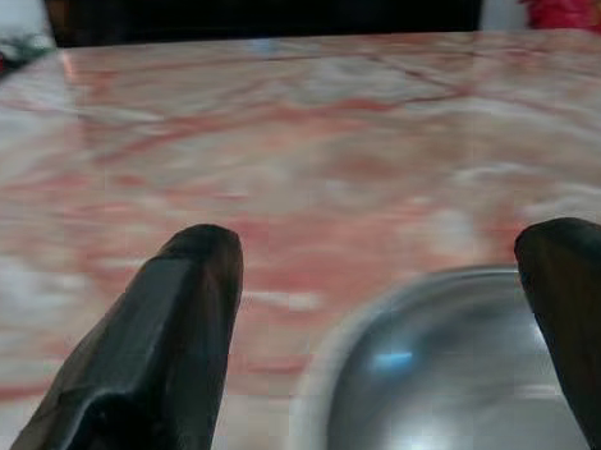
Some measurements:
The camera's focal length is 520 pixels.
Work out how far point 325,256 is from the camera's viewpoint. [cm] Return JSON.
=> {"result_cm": 27.2}
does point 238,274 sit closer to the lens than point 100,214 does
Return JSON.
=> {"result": true}
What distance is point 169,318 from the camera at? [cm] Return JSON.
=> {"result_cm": 6.4}
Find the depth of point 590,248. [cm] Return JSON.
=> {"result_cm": 7.9}
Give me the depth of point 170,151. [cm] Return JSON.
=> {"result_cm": 40.7}
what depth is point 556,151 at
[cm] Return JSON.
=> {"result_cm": 39.3}
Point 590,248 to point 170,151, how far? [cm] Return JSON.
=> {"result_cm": 36.6}
